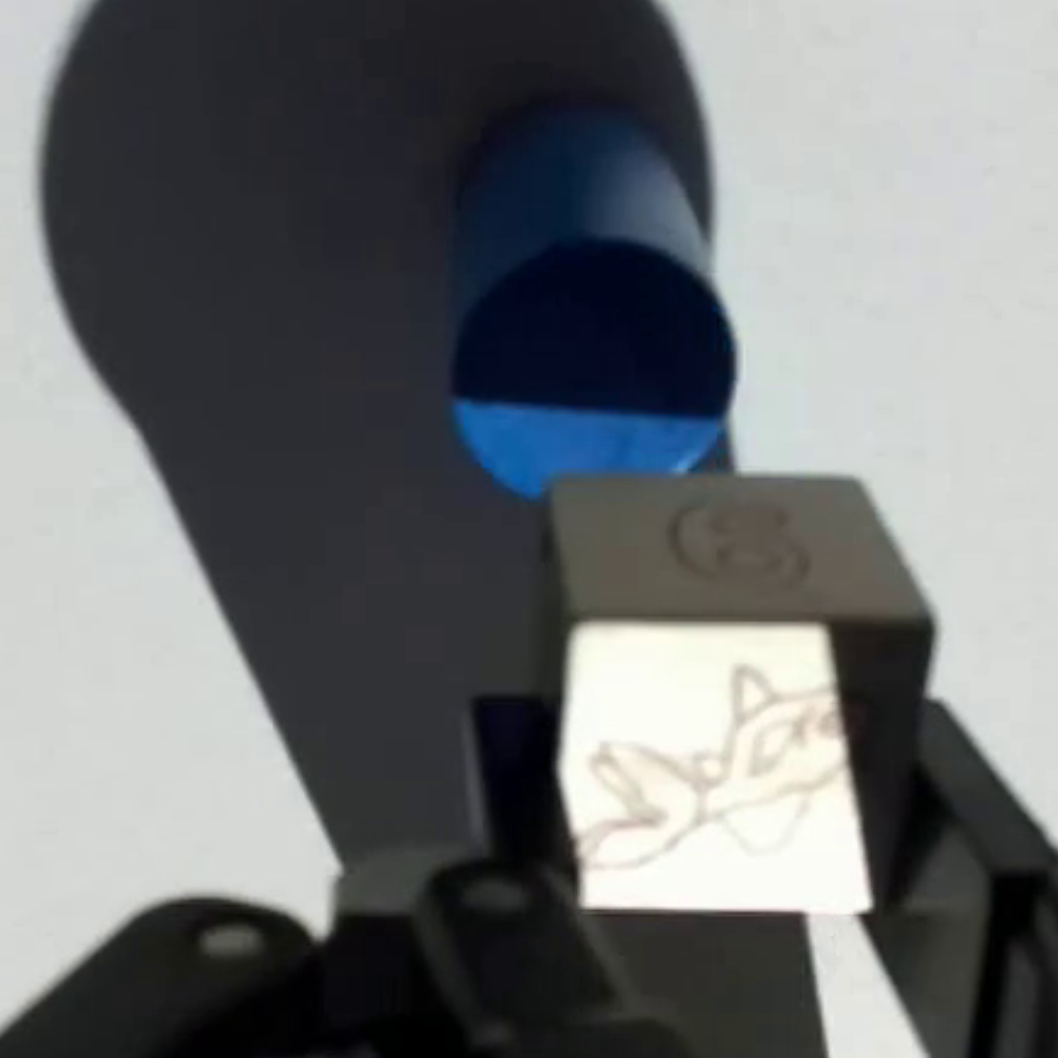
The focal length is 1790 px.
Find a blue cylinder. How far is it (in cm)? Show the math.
Pixel: (588, 310)
Opposite edges: (454, 316), (707, 274)
Span in pixels = √((707 - 454)² + (316 - 274)²) = 256 px
Actual span ≈ 2.5 cm
Distance from the camera = focal length · actual span / span in pixels = 1790 · 2.5 / 256 = 17.5 cm
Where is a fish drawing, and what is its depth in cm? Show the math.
Pixel: (739, 786)
Opposite edges: (594, 777), (846, 748)
Span in pixels = √((846 - 594)² + (777 - 748)²) = 254 px
Actual span ≈ 2.1 cm
Distance from the camera = focal length · actual span / span in pixels = 1790 · 2.1 / 254 = 14.8 cm
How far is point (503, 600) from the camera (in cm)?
26.4
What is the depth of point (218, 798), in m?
0.283
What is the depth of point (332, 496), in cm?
25.6
